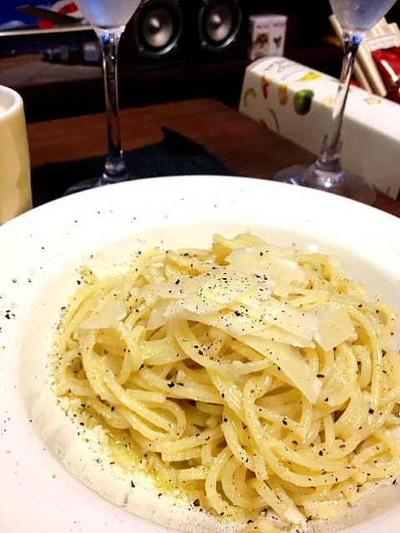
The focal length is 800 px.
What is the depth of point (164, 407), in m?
0.397
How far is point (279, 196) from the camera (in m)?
0.480
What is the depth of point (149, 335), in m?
0.415
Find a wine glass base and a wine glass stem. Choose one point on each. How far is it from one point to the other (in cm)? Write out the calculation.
Wine glass base: pixel (340, 189), depth ≈ 55.6 cm
Wine glass stem: pixel (112, 110), depth ≈ 51.2 cm
Difference in the image plane ≈ 16.0 cm
Depth difference = 55.6 − 51.2 = 4.4 cm
Distance = √(difference in the image plane² + depth difference²) = √(16.0² + 4.4²) = 16.6 cm
